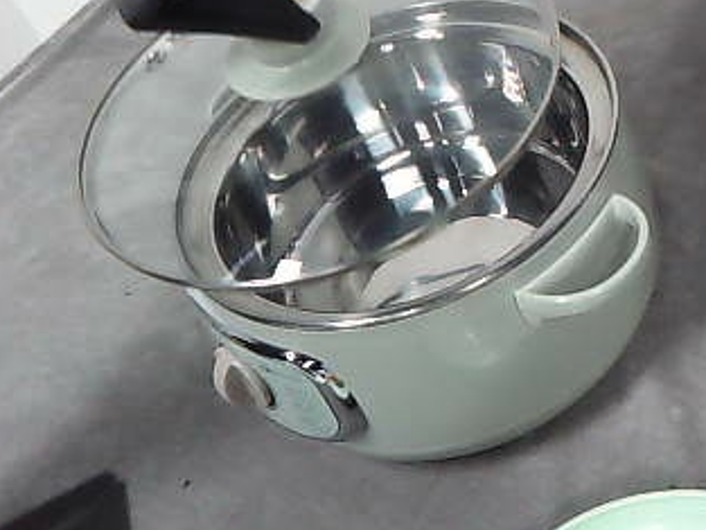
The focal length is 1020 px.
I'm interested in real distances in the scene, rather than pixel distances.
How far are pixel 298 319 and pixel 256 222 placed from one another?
116 mm

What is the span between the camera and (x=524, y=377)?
1.578 feet

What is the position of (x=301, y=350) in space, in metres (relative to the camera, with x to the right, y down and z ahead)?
(-0.024, 0.040, 0.481)

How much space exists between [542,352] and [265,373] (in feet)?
0.439

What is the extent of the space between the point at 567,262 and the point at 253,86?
189 millimetres

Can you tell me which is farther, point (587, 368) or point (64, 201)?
point (64, 201)

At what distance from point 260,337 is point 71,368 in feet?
0.860

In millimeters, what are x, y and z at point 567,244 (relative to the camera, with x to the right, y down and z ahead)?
(96, -9, 453)

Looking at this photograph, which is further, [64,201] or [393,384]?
[64,201]

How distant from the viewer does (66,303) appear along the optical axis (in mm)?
756

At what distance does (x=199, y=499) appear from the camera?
0.595 metres

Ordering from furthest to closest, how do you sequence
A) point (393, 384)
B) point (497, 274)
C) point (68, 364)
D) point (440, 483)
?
point (68, 364) → point (440, 483) → point (393, 384) → point (497, 274)

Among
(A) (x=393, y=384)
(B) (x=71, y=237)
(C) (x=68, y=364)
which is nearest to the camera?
(A) (x=393, y=384)

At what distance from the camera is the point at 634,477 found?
501 mm

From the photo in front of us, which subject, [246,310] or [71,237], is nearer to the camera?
[246,310]

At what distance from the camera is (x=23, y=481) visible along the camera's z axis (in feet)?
2.150

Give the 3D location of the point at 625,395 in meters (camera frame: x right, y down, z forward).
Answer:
(0.145, 0.070, 0.533)

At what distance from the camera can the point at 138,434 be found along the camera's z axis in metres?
0.647

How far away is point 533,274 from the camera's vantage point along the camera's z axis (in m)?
0.448

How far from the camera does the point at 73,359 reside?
0.713m

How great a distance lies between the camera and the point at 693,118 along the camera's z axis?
651mm

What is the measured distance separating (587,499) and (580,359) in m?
0.074

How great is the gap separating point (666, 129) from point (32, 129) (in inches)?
21.70
